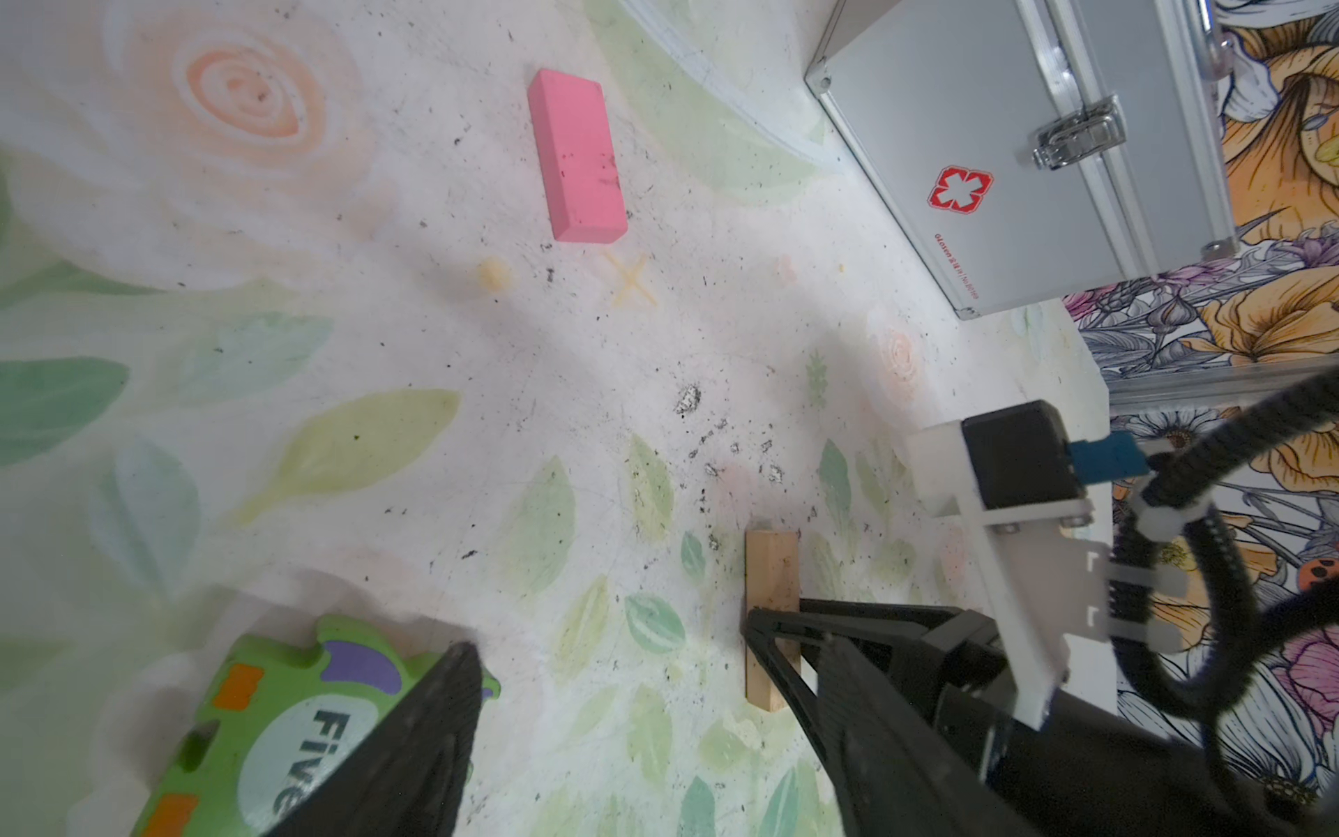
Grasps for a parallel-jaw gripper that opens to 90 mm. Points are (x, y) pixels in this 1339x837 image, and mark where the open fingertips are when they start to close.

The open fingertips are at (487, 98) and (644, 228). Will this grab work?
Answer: Yes

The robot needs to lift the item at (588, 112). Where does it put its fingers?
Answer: [[514, 158], [622, 174]]

